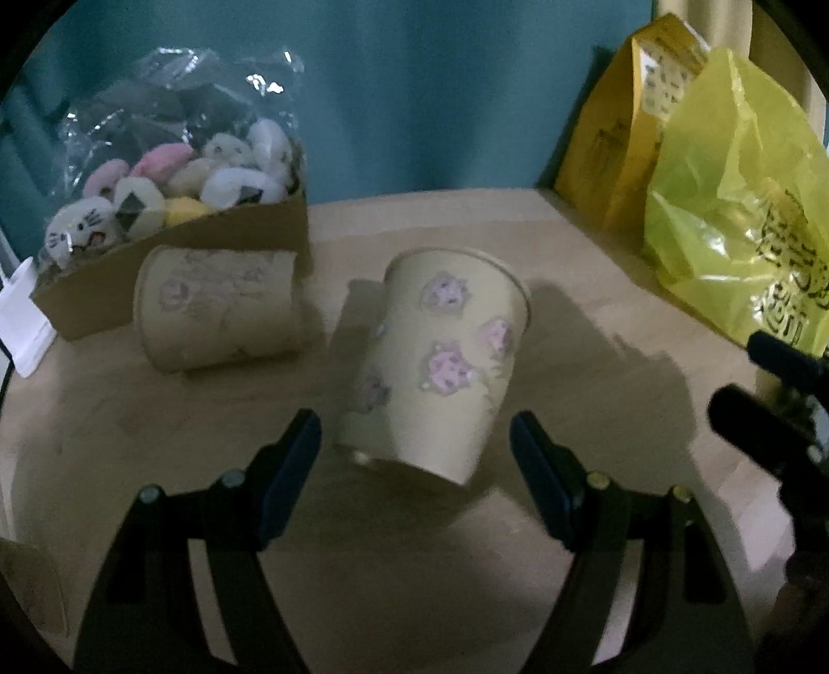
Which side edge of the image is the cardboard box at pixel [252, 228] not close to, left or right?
Right.
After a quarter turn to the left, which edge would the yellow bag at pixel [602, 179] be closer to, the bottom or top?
Top.
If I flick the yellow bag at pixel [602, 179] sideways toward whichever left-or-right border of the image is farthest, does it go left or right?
Left.
